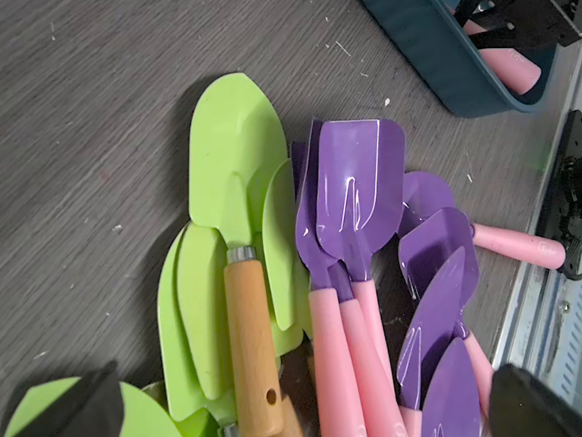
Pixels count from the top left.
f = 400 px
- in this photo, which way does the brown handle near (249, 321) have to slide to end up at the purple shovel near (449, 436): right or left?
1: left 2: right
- 2
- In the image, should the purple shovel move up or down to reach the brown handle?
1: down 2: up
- 2
